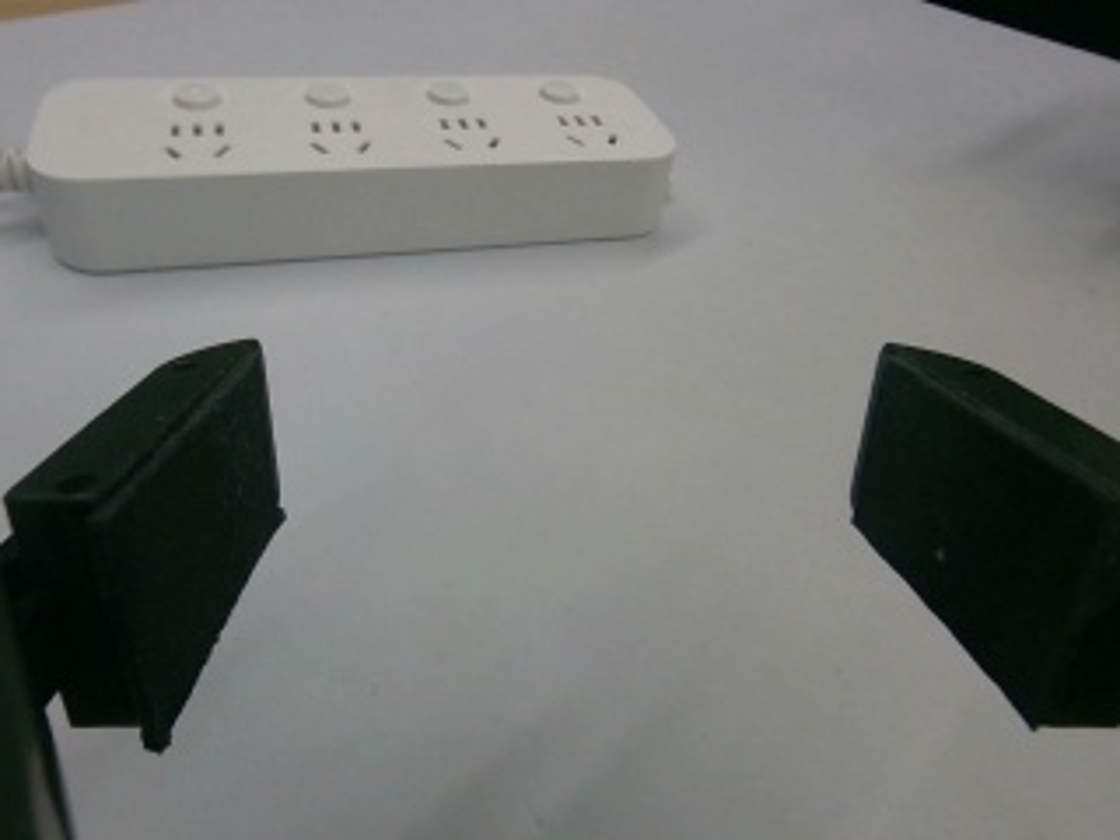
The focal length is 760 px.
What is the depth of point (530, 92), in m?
0.282
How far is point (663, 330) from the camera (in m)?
0.240
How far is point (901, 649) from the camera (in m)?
0.167
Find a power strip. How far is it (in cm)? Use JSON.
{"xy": [190, 169], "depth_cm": 21.8}
